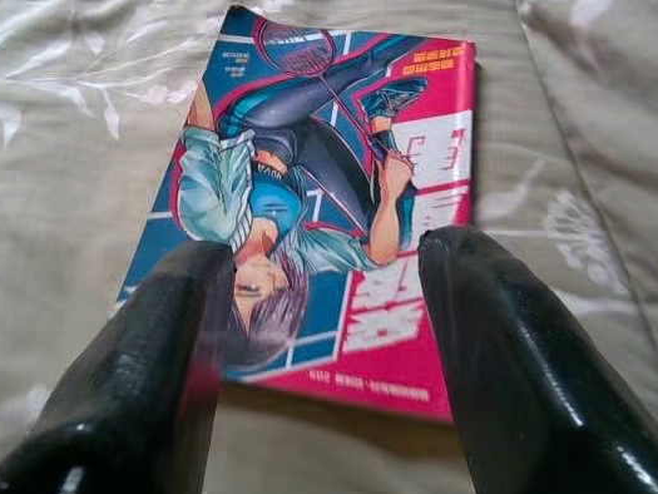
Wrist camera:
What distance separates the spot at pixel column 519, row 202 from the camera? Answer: The camera sees the spot at pixel column 519, row 202 at a depth of 25.3 cm.
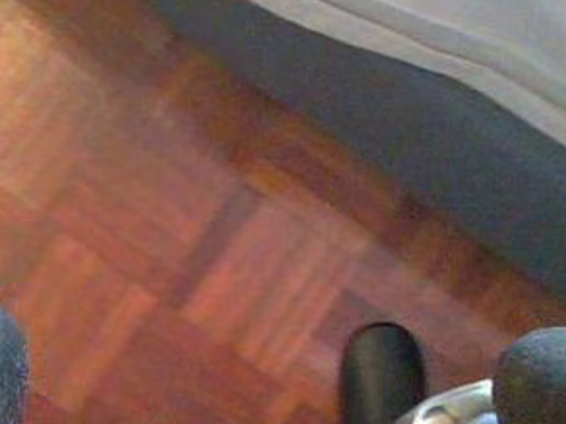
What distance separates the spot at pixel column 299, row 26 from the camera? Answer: The camera sees the spot at pixel column 299, row 26 at a depth of 50.5 cm.
